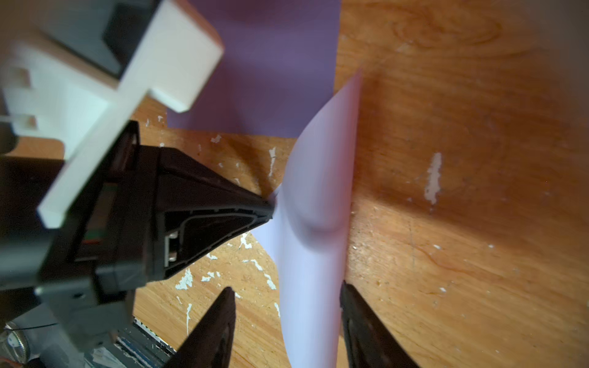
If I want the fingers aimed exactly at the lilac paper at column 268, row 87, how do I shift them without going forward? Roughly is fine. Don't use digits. Left one inch and up three inches
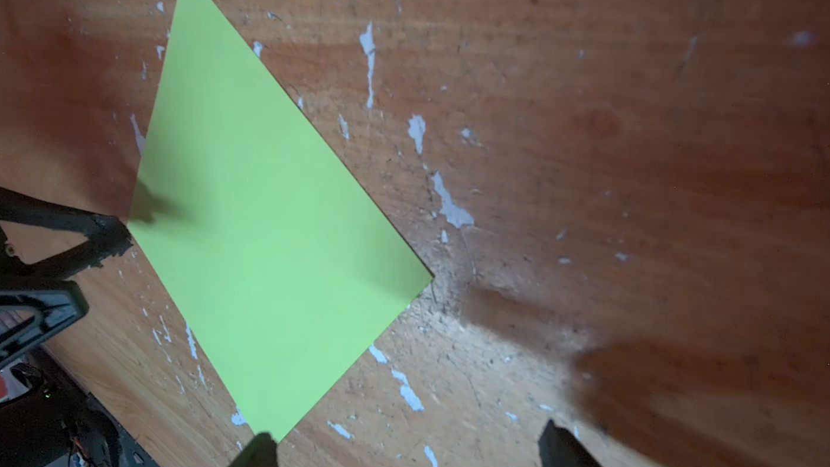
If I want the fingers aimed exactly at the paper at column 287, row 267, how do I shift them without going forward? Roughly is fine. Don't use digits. Left two inches and up zero inches
